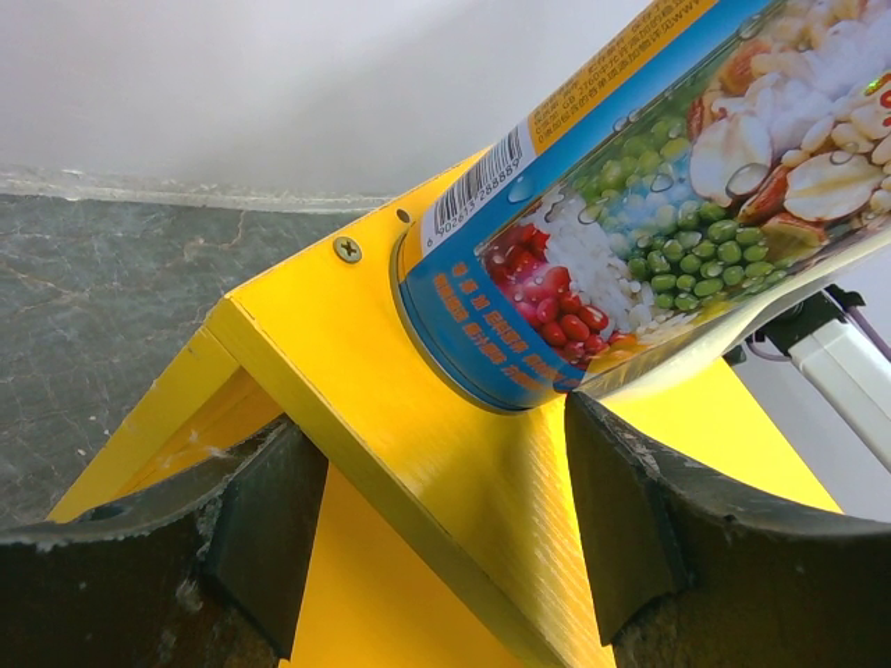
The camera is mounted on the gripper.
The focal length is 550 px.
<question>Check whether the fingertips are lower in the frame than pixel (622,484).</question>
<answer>No</answer>
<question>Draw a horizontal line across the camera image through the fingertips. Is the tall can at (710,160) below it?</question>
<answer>No</answer>
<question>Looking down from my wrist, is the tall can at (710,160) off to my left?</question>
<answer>No</answer>
